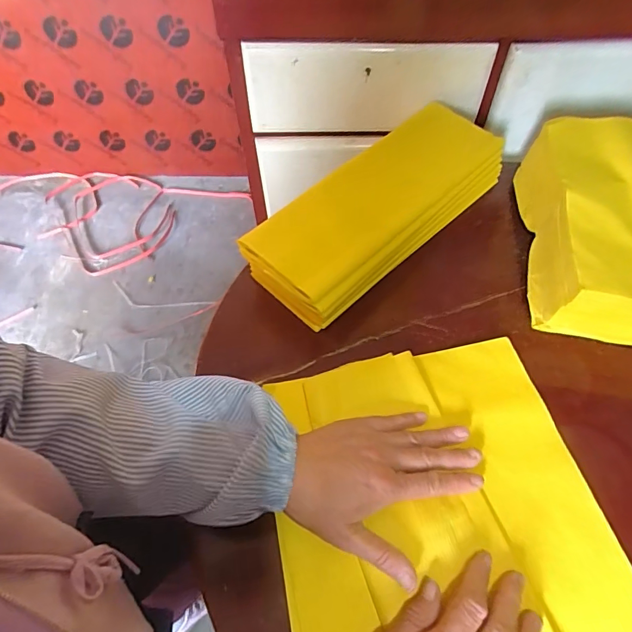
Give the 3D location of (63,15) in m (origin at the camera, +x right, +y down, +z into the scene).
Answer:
(-0.582, -0.693, 1.001)

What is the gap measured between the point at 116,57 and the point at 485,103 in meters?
0.916

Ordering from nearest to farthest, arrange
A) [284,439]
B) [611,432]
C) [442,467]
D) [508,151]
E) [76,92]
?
[284,439] → [442,467] → [611,432] → [508,151] → [76,92]

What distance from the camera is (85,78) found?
112.8 cm

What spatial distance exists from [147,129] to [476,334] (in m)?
1.169

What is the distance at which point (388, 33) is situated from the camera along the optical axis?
0.556 metres

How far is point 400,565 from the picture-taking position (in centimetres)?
32.9

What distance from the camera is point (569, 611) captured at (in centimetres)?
33.0

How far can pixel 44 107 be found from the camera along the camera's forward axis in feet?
3.925

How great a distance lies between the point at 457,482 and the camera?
14.57 inches

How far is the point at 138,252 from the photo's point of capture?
120.4 centimetres

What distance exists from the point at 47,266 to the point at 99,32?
0.609 m

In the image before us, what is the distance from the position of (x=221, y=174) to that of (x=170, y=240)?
268 millimetres

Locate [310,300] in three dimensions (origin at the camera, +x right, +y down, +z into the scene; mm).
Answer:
(-5, -15, 426)

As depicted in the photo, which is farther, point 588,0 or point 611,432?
point 588,0

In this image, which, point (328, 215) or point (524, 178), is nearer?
point (328, 215)

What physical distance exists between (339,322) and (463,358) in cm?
14.4

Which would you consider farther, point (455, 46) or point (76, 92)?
point (76, 92)

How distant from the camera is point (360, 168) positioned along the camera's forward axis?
0.502 meters

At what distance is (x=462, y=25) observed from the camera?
544 millimetres

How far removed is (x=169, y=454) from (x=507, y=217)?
507 mm

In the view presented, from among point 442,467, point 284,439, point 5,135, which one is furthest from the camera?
point 5,135

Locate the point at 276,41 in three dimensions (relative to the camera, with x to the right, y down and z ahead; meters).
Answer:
(-0.051, -0.356, 0.563)
